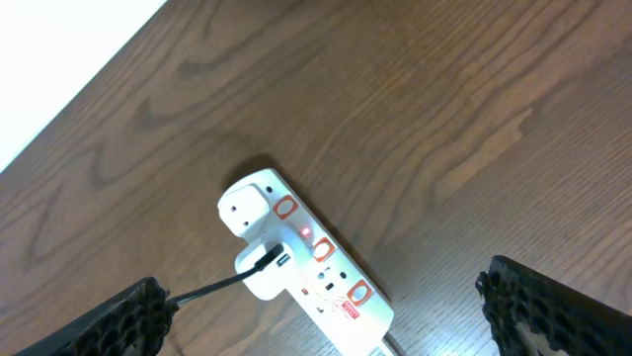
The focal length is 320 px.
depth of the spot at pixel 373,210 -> 330 millimetres.
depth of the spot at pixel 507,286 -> 83 millimetres.
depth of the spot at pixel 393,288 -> 327 millimetres.
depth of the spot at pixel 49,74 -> 333 millimetres.
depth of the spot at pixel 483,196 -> 313 millimetres.
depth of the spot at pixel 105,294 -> 376 millimetres.
